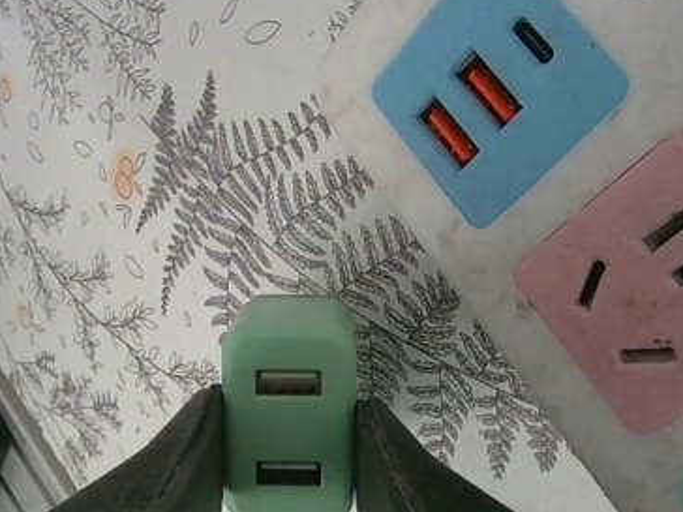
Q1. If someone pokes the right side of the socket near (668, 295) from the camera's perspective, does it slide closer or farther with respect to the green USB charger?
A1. closer

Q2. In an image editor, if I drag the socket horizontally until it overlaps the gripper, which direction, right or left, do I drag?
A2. left

